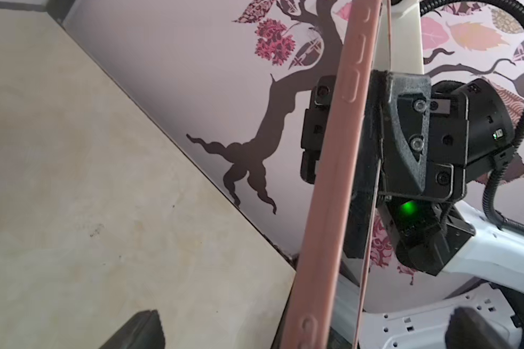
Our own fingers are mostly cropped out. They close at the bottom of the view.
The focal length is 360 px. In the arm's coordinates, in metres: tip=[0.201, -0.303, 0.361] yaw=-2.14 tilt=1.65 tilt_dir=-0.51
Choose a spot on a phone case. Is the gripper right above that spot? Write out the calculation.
Phone case: pixel (339, 182)
Spot straight below the gripper: below the picture
Error right in the picture ≈ -0.013 m
Error up in the picture ≈ 0.015 m
Picture right, in the arm's axes = (cos(yaw), sin(yaw)) = (cos(-2.14), sin(-2.14)) = (-0.539, -0.842)
Picture up, in the arm's axes = (-sin(yaw), cos(yaw)) = (0.842, -0.539)
Move = error right × picture right + error up × picture up = -0.013 × (-0.539, -0.842) + 0.015 × (0.842, -0.539) = (0.020, 0.003) m
Target = tip + move = (0.201, -0.303) + (0.020, 0.003) = (0.221, -0.300) m
Distance to move = √(0.020² + 0.003²) = 0.02022 m
Lined up (within 0.02 m)? 0.02022 ≥ 0.02, so no
